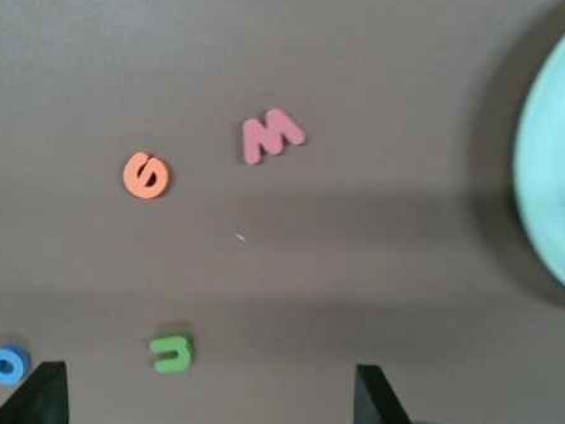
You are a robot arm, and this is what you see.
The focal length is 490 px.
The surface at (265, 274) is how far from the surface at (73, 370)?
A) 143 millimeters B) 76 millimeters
A)
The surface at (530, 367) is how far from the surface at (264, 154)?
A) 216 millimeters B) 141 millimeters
A)
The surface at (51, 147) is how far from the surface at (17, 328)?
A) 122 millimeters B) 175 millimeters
A)
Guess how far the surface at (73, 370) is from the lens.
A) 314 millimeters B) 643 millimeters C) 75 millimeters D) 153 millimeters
A)
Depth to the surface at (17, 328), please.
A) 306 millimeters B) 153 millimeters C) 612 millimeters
A)
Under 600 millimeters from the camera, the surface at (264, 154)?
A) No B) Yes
B)
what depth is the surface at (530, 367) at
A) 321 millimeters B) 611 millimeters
A)
